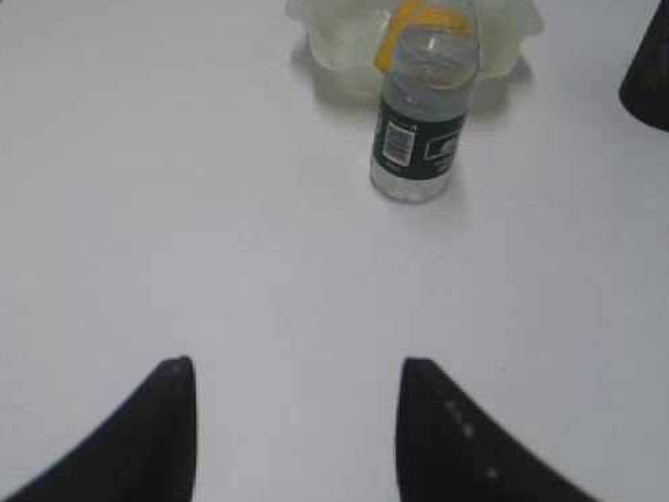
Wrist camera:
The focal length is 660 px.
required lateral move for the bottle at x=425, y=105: right
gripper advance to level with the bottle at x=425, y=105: 31.6 centimeters
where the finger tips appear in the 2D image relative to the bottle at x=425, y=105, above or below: below
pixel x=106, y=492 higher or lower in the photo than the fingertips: lower
